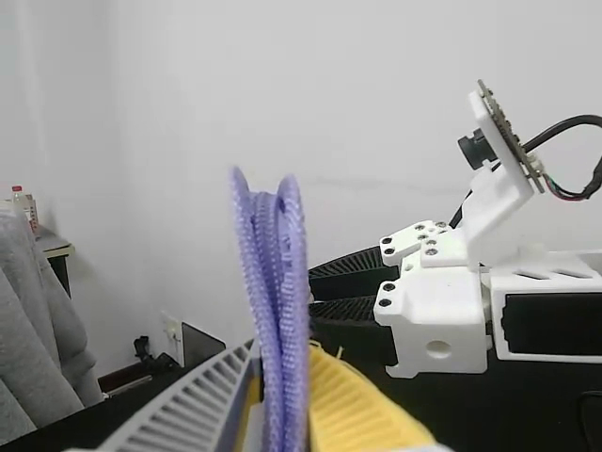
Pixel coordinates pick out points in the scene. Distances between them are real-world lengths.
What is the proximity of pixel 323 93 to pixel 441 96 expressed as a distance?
274 millimetres

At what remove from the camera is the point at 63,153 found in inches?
70.43

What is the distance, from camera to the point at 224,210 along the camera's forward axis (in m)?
1.32

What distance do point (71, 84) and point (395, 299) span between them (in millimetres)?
1858

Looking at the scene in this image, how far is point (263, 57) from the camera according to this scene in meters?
1.05

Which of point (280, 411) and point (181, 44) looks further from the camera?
point (181, 44)

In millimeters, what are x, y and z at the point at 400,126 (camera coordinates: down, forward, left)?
(-185, 835, -213)

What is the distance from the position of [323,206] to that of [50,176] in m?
1.36

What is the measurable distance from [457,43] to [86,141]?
60.63 inches

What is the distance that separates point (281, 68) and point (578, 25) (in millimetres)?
600

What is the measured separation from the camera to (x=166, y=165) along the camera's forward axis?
1.50 metres

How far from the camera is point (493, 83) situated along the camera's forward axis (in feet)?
2.31

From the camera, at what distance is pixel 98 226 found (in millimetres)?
1883

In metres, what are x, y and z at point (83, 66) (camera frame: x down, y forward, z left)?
(-0.607, 1.682, 0.813)

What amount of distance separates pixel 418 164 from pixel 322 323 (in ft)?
2.22

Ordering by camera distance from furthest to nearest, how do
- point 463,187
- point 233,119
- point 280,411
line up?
point 233,119 → point 463,187 → point 280,411

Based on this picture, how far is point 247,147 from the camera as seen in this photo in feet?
3.83

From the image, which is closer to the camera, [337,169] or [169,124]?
[337,169]

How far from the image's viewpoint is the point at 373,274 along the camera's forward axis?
23.1cm

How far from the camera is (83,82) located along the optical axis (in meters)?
1.70

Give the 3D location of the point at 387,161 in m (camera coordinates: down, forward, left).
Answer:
(-0.122, 0.871, -0.196)

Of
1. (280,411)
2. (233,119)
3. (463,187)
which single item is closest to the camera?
(280,411)
